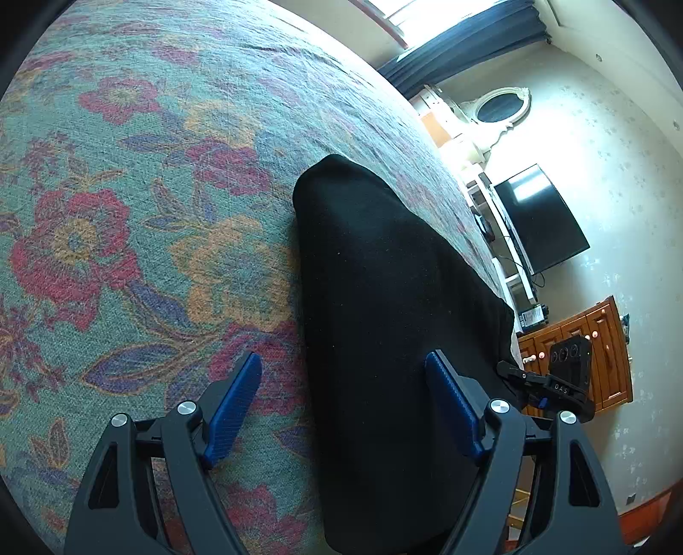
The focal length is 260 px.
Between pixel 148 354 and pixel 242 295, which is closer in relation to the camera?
pixel 148 354

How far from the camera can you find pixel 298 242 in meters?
0.179

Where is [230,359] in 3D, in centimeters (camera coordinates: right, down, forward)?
(-5.4, 3.5, 11.4)

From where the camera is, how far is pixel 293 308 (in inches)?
6.10

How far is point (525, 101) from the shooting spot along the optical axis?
177.4 centimetres

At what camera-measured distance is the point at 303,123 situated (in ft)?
0.841

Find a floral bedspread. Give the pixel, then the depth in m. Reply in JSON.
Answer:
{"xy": [128, 192], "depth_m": 0.096}

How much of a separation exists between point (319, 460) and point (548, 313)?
6.532ft

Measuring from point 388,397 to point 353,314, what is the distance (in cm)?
4.5

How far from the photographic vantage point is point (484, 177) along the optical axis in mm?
1988

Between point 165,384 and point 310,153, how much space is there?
0.235 m

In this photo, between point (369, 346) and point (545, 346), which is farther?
point (545, 346)

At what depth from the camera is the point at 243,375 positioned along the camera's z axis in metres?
0.094

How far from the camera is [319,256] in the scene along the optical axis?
0.482ft

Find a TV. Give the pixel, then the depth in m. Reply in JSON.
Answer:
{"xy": [538, 222], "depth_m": 1.538}

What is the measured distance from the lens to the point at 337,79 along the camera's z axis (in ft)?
1.564

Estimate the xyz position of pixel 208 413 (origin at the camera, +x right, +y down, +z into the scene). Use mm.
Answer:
(-43, 41, 70)

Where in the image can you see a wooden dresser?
[598, 350]

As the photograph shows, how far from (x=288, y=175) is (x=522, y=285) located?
6.088 ft

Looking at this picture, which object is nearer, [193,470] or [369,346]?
[193,470]
